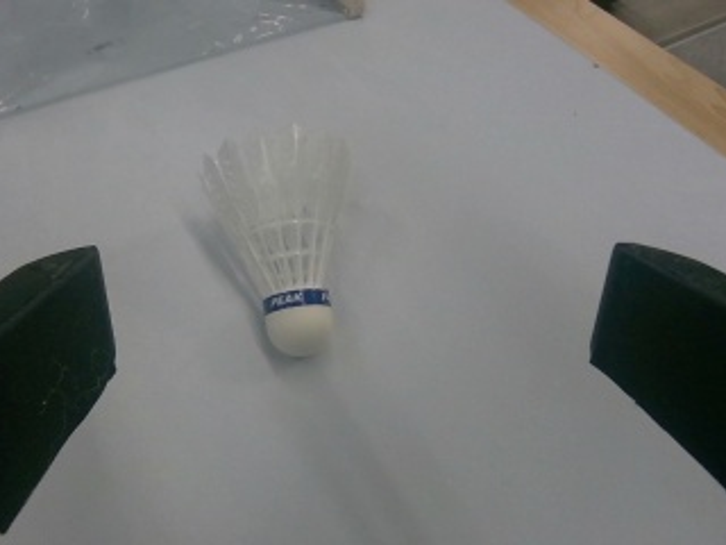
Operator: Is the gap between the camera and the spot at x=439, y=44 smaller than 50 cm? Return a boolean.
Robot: True
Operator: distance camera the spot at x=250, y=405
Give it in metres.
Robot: Maybe 0.179 m.
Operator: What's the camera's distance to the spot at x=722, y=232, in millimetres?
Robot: Its depth is about 261 mm.
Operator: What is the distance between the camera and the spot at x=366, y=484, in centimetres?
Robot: The camera is 17.0 cm from the spot at x=366, y=484.
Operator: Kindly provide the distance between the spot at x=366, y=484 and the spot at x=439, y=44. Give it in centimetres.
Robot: About 26.8 cm apart.
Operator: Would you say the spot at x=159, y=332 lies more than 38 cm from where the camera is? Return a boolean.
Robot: False
